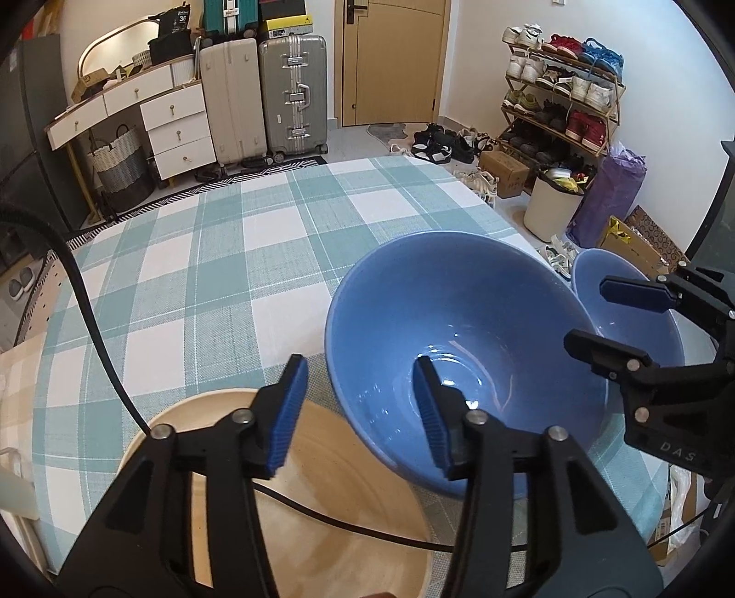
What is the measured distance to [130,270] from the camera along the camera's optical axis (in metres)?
0.355

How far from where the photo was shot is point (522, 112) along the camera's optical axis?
156.5 cm

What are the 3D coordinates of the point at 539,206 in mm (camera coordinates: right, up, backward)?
(1085, 505, -1393)

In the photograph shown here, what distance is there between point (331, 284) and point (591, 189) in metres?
1.861

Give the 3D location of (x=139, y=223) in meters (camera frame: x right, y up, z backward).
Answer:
(-0.433, 0.134, -0.423)

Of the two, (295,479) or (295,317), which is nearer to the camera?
(295,479)

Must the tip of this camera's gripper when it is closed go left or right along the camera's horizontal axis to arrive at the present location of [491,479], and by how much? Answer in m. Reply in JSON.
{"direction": "right", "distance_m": 0.034}

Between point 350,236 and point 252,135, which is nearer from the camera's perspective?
point 350,236

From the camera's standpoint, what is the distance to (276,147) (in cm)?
167.0

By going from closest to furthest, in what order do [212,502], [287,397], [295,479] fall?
1. [212,502]
2. [287,397]
3. [295,479]

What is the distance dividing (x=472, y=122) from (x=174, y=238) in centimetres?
284.0

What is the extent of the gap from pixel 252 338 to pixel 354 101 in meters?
2.605

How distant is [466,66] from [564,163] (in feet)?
5.036

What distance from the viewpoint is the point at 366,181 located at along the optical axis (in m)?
0.493

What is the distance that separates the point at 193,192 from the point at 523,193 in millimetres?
2350

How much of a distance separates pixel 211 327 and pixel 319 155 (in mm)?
1834

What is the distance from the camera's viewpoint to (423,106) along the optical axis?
8.096 feet

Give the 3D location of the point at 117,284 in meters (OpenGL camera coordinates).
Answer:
(-0.389, 0.011, -0.332)

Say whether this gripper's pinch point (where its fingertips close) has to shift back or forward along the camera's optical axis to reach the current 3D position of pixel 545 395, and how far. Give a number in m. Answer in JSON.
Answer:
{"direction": "forward", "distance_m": 0.066}

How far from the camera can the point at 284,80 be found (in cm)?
133.9

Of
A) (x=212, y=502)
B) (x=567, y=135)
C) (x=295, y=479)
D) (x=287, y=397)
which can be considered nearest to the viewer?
(x=212, y=502)

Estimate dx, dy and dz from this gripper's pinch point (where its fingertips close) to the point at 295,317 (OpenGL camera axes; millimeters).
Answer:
(-75, 4, -195)

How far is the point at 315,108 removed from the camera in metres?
1.570

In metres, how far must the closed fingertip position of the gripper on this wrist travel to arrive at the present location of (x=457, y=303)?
0.163

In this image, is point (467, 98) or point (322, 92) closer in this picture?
point (322, 92)

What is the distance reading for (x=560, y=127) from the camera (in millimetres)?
1371

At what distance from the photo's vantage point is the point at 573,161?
140.3cm
